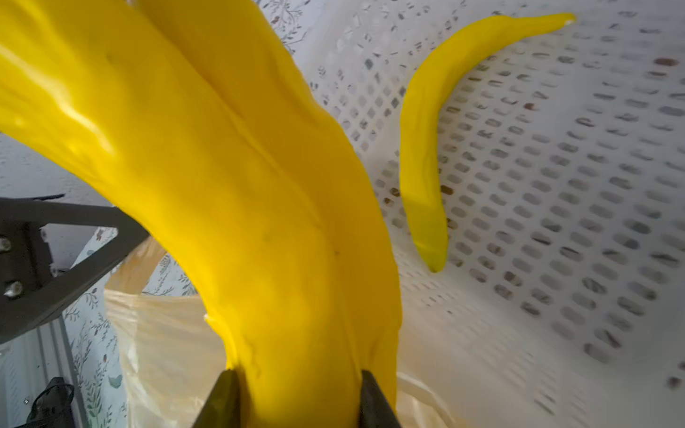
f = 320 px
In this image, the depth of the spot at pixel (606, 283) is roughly 19.9 cm.
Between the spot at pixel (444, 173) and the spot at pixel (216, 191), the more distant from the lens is the spot at pixel (444, 173).
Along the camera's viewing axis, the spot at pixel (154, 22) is 6.6 cm out.
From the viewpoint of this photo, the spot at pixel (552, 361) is 19.6 cm away.
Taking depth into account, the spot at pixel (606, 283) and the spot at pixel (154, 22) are 24.1 cm apart.
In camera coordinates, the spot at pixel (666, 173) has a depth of 20.7 cm.
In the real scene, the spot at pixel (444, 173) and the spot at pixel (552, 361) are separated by 12.8 cm, point to point.
